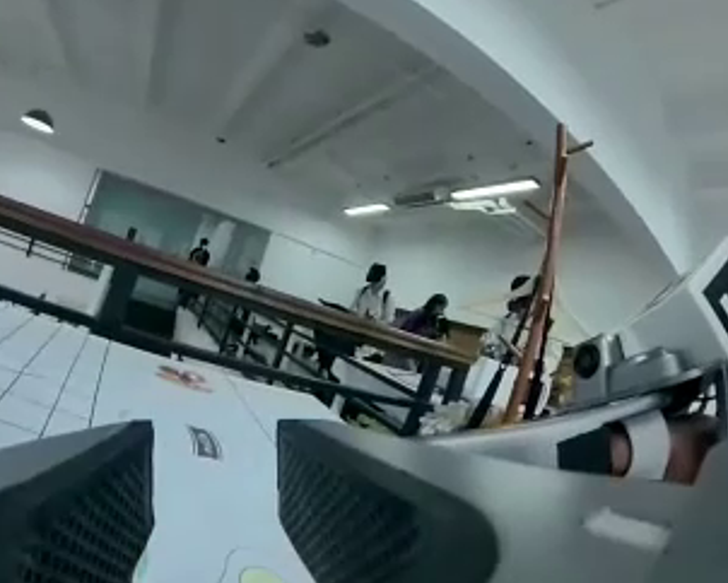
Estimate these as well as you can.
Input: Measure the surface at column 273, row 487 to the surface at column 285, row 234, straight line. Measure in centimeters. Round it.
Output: 489
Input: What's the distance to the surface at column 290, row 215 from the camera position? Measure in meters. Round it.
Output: 5.16
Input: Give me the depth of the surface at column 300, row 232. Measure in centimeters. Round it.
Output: 525
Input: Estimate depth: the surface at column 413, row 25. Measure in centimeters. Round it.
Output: 129
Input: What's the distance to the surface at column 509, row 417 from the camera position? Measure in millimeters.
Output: 987
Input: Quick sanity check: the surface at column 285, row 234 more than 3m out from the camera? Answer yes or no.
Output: yes
